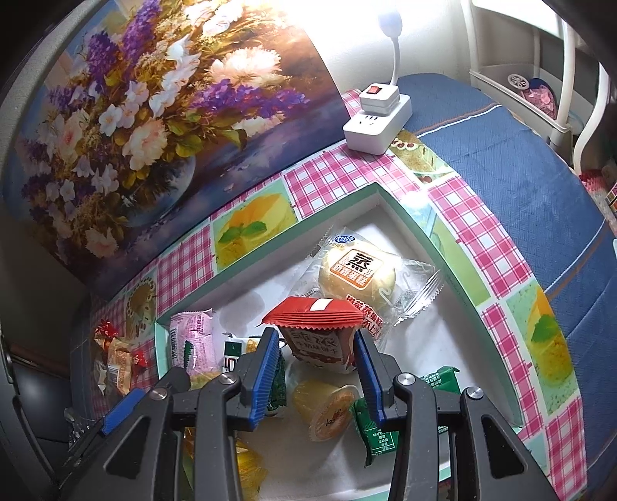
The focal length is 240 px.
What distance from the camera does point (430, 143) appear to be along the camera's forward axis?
0.733 ft

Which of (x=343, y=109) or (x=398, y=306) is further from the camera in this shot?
(x=343, y=109)

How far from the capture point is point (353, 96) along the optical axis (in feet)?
0.970

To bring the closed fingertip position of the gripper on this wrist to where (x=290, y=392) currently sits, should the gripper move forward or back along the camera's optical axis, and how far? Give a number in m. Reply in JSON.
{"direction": "forward", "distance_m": 0.048}

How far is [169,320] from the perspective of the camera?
0.240 m

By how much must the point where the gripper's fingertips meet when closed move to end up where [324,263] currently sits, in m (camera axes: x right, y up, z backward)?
(0.008, 0.042, -0.036)

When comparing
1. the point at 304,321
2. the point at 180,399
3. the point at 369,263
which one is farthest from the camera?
the point at 369,263

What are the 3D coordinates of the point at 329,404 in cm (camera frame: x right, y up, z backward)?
(1.1, -8.3, -13.1)

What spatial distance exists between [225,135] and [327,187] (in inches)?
5.63

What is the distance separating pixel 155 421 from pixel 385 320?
5.01 inches

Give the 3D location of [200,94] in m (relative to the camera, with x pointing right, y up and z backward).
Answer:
(-0.130, 0.205, -0.196)

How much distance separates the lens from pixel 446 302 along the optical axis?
6.28 inches

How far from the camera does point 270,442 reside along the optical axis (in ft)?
0.544

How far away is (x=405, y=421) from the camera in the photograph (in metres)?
0.061

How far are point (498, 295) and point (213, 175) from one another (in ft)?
1.119

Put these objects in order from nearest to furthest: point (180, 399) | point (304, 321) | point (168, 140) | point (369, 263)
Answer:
point (180, 399) → point (304, 321) → point (369, 263) → point (168, 140)

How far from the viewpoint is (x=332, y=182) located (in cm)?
25.2

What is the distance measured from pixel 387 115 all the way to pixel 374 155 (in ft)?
0.180

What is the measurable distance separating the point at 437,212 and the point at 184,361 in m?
0.274

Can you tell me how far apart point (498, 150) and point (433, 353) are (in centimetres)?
24.1

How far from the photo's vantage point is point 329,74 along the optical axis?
208 millimetres

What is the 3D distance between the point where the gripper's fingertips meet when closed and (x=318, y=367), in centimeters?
4.7

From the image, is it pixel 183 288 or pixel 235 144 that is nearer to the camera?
pixel 235 144

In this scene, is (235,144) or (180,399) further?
(235,144)

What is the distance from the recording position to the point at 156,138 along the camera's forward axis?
8.50 inches

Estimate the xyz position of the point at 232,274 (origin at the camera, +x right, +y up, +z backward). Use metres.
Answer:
(-0.079, -0.004, -0.224)

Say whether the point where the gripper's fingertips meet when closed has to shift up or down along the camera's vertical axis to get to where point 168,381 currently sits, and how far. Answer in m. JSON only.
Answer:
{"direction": "down", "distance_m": 0.033}
